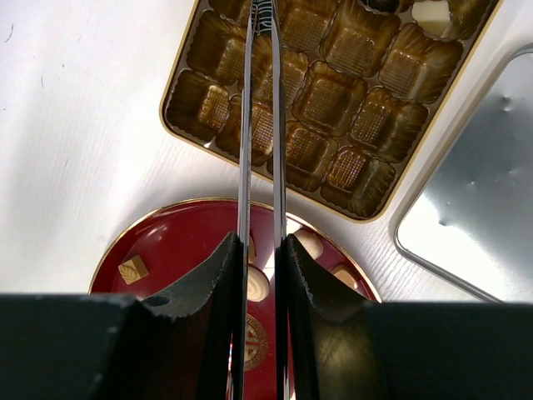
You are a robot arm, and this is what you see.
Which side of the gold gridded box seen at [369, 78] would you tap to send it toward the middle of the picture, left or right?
right

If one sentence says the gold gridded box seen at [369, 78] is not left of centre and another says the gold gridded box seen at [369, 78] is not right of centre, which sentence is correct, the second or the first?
the first

